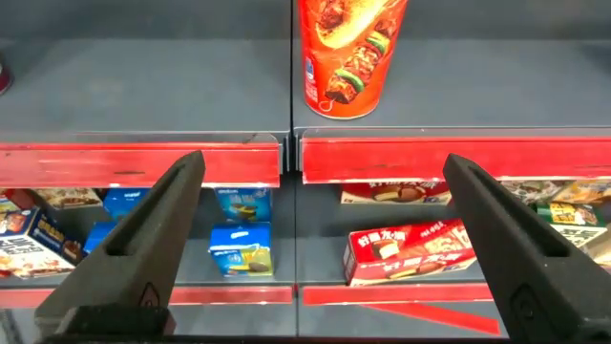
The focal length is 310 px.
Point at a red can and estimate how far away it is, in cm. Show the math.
Location: (348, 53)
Opposite edges: (303, 59), (389, 59)
Size in pixels = 389 - 303 = 86 px
Real size ~ 6.4 cm
Depth = focal length * real size / size in pixels = 310 * 6.4 / 86 = 23.1 cm
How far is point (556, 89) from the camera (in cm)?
27.9
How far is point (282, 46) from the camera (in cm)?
33.3
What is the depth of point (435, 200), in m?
0.633
